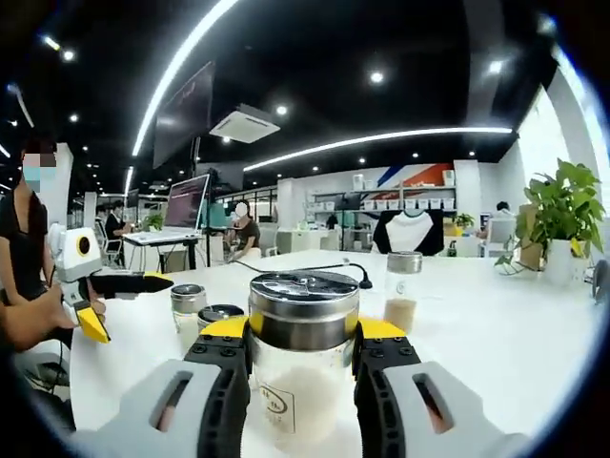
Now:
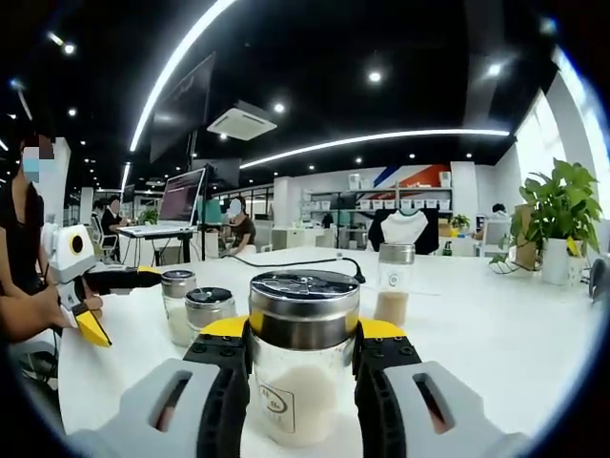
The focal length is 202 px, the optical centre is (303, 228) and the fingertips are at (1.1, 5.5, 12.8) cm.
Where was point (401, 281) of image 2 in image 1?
[408, 287]
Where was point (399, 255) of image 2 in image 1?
[408, 266]
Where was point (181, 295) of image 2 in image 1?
[191, 310]
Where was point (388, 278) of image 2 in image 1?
[396, 285]
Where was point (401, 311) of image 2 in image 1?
[409, 318]
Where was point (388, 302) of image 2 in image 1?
[396, 310]
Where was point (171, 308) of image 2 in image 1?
[181, 323]
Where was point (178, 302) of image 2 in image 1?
[188, 318]
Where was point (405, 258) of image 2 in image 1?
[414, 268]
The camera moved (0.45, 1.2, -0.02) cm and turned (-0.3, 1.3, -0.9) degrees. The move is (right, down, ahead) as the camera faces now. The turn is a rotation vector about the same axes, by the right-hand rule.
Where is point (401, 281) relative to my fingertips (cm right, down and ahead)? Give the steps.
In image 1: (408, 287)
Lens distortion: too large to triangulate
Depth ≈ 24.4 cm
Right of the camera ≈ 13.4 cm
Down from the camera ≈ 7.2 cm
From the fingertips = (right, down, depth) − fingertips = (13.4, 7.2, 24.4) − (1.1, 5.5, 12.8) = (12.3, 1.7, 11.6) cm
Between the fingers? no
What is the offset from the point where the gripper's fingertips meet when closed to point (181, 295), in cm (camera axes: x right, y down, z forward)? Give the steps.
In image 1: (191, 310)
Lens distortion: too large to triangulate
Depth ≈ 17.7 cm
Right of the camera ≈ -12.9 cm
Down from the camera ≈ 7.0 cm
From the fingertips = (right, down, depth) − fingertips = (-12.9, 7.0, 17.7) − (1.1, 5.5, 12.8) = (-14.0, 1.5, 4.9) cm
Between the fingers? no
